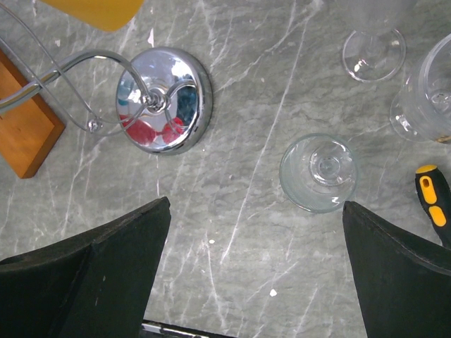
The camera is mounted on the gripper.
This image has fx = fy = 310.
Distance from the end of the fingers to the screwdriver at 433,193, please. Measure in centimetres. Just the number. 23.5
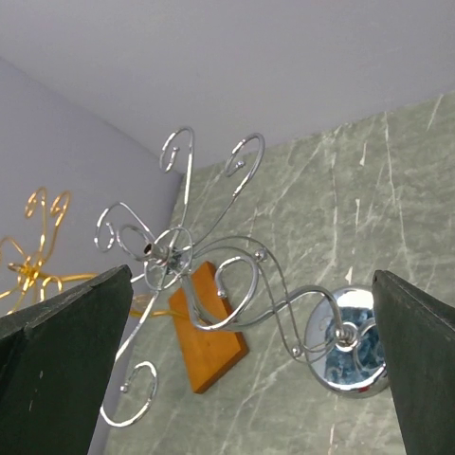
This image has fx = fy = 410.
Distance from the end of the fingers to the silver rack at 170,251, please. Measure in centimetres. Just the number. 20.2
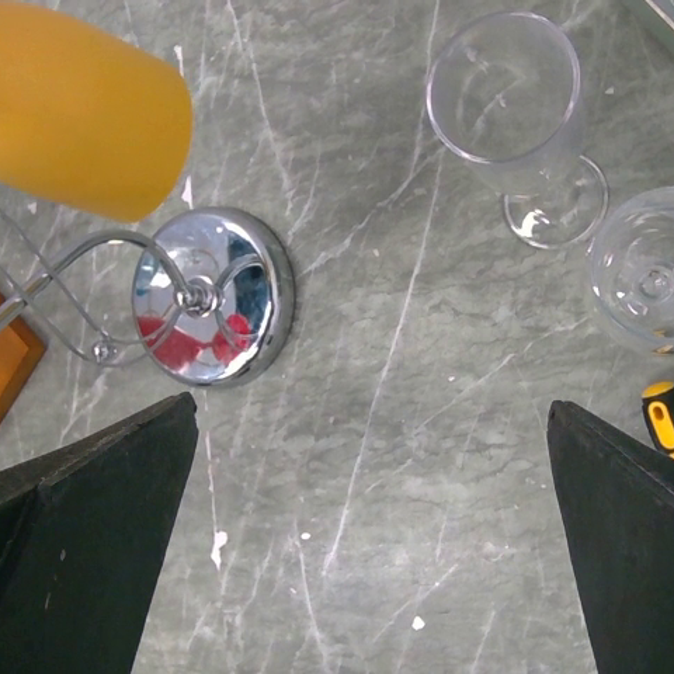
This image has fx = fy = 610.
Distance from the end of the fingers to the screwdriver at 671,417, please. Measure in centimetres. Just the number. 27.4
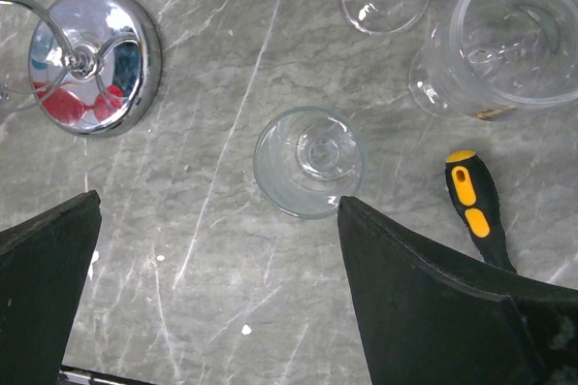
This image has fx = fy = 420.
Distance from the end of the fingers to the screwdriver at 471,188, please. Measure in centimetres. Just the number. 23.2
